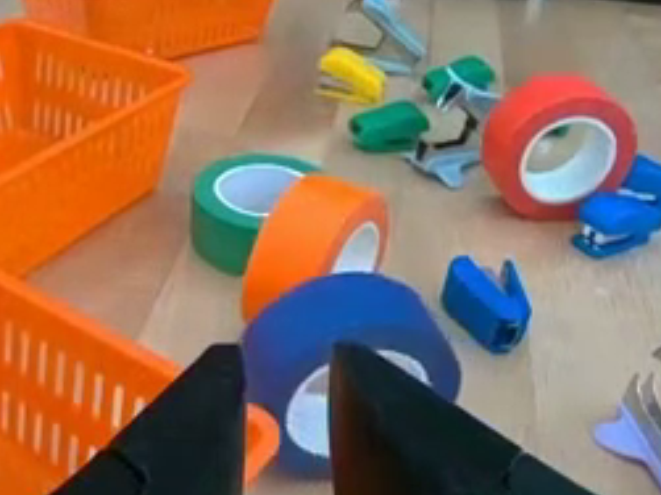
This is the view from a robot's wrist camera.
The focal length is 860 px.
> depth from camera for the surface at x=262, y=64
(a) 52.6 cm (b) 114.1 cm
a
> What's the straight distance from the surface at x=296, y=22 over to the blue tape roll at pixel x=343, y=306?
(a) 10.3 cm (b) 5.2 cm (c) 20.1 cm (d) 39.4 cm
d
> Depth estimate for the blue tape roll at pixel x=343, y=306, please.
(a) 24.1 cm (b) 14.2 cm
a
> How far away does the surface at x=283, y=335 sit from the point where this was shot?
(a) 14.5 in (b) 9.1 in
b
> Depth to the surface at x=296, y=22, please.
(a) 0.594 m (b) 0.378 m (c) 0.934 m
a
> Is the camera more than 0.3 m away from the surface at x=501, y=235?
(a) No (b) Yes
b
